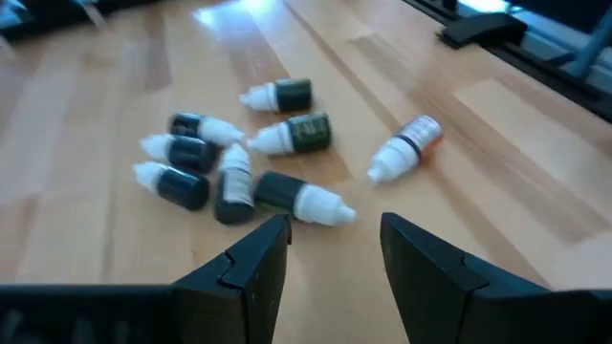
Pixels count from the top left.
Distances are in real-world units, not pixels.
The direct distance between the point at (566, 193) and the point at (507, 319) works out to 0.134 m.
From where the picture was taken, the point at (566, 193) is about 0.144 m away.
Looking at the point at (256, 95) and the point at (307, 242), the camera sits closer to the point at (307, 242).
Measured from the camera, the point at (507, 319) is 0.047 m away.
Straight-line distance, the point at (442, 320) to the point at (256, 95): 0.172 m.
Of the two, the point at (180, 143) and the point at (442, 320), the one nearest the camera is the point at (442, 320).
In camera coordinates, the point at (262, 147) has a depth of 0.176 m.
The point at (307, 242) lies at a distance from the point at (262, 147) of about 0.062 m.
